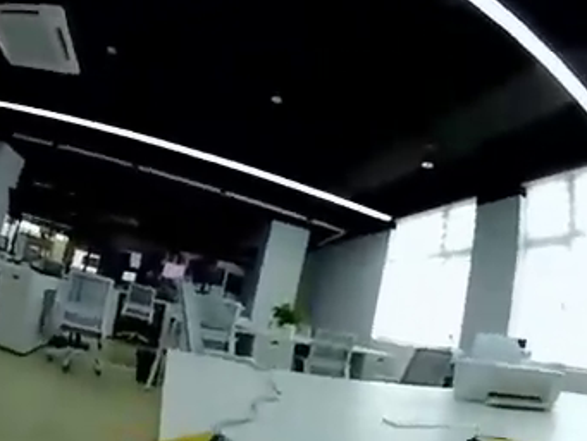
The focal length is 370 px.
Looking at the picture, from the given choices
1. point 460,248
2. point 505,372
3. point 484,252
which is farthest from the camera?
point 460,248

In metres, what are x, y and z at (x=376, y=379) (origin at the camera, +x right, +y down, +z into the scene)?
(0.859, 1.682, 3.488)

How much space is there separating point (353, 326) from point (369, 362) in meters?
1.668

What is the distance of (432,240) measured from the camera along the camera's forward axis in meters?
4.218

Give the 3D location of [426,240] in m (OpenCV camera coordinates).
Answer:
(1.670, 0.227, 4.344)

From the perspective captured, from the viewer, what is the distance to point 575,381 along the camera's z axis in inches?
75.10

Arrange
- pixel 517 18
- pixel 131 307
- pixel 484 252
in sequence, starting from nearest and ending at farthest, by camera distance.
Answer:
pixel 517 18, pixel 484 252, pixel 131 307

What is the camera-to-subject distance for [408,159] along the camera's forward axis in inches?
141.90

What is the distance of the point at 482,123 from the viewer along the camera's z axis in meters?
2.697

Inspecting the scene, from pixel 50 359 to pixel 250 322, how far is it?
2148mm

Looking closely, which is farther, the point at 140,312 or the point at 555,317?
the point at 140,312

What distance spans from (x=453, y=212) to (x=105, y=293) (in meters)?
3.934

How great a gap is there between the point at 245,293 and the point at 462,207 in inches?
145.66

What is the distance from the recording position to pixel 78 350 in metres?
3.140

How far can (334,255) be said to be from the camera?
6.244 m

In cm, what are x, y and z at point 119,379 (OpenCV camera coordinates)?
(-171.4, 143.2, 292.2)

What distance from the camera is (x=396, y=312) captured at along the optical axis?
4386 mm

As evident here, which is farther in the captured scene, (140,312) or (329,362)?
(140,312)

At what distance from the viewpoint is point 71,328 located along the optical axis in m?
2.821

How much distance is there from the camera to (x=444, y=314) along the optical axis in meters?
3.625

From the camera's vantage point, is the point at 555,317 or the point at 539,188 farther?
the point at 539,188

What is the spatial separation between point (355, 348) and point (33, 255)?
4.567m

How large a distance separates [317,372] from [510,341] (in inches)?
88.52
